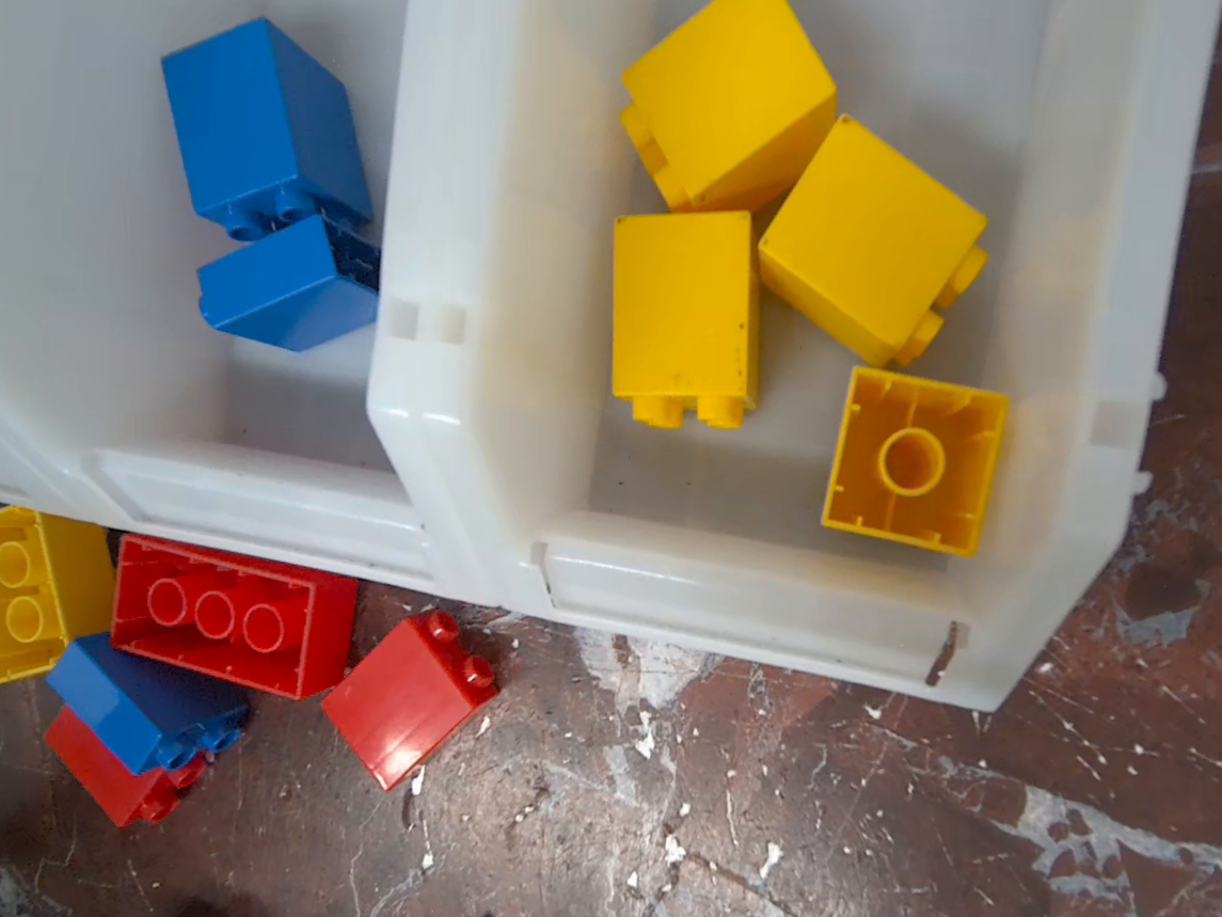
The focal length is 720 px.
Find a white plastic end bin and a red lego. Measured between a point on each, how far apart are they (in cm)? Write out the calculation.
White plastic end bin: pixel (1013, 24), depth ≈ 18.0 cm
Red lego: pixel (244, 620), depth ≈ 20.5 cm
Offset in the image plane ≈ 25.1 cm
Depth offset = 20.5 − 18.0 = 2.5 cm
Straight-line distance = √(offset in the image plane² + depth offset²) = √(25.1² + 2.5²) = 25.2 cm
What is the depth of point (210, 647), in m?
0.210
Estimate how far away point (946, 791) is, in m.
0.196
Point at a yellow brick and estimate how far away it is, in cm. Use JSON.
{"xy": [870, 255], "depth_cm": 15.8}
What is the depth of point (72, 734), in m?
0.226
